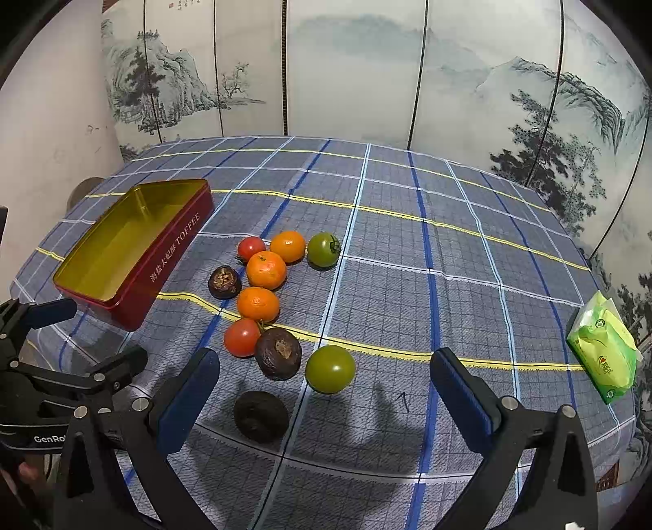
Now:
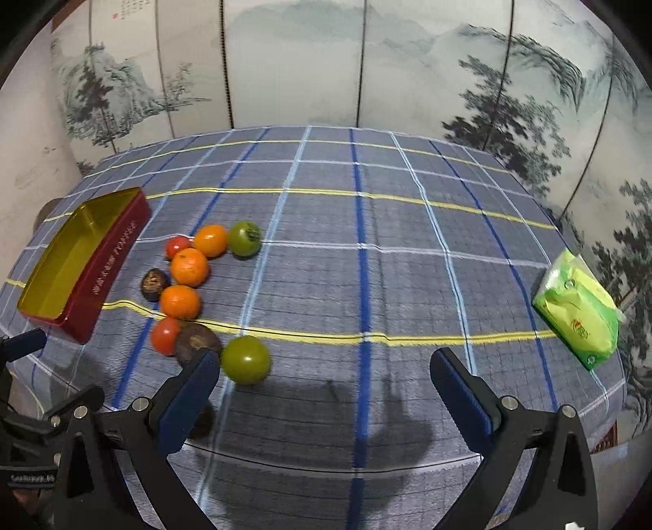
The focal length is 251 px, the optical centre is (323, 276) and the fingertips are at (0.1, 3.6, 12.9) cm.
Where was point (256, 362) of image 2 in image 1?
[344, 372]
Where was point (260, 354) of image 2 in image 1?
[348, 365]
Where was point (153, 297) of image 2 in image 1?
[223, 294]
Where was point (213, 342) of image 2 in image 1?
[296, 348]
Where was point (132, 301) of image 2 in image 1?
[197, 295]
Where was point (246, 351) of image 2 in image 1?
[334, 361]
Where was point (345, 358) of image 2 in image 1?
[417, 373]
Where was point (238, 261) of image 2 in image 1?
[314, 270]
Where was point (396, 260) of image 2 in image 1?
[459, 288]
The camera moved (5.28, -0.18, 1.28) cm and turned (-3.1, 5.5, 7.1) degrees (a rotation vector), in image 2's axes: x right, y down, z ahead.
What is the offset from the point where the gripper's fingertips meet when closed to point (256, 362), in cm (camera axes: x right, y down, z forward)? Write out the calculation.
Match in image 1: (344, 372)
Lens distortion: too large to triangulate
Estimated depth ≈ 15.8 cm
Right of the camera ≈ -4.6 cm
Down from the camera ≈ 5.8 cm
From the fingertips = (right, down, depth) - fingertips = (-4.6, 5.8, 15.8) - (0.1, 3.6, 12.9) = (-4.7, 2.2, 2.9) cm
Is that point where the fingertips would close? no
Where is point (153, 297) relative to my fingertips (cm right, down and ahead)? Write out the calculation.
Match in image 1: (223, 294)
Lens distortion: too large to triangulate
Estimated depth ≈ 21.0 cm
Right of the camera ≈ -17.2 cm
Down from the camera ≈ 2.1 cm
From the fingertips = (right, down, depth) - fingertips = (-17.2, 2.1, 21.0) - (0.1, 3.6, 12.9) = (-17.3, -1.5, 8.1) cm
Is that point where the fingertips would close? no
